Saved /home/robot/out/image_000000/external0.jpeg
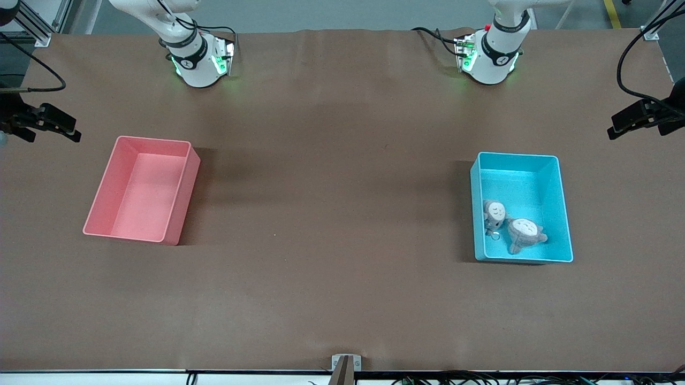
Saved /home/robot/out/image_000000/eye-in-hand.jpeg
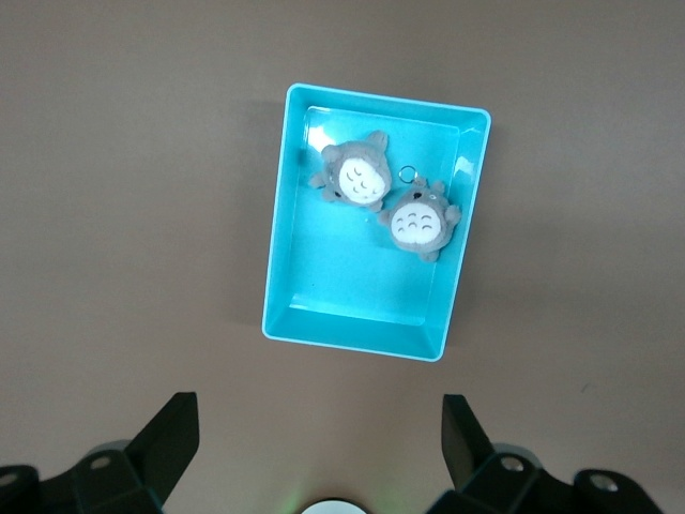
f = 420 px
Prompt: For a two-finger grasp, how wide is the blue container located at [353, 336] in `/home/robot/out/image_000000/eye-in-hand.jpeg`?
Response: 24.7 cm

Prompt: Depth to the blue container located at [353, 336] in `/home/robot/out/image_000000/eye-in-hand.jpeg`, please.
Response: 59.0 cm

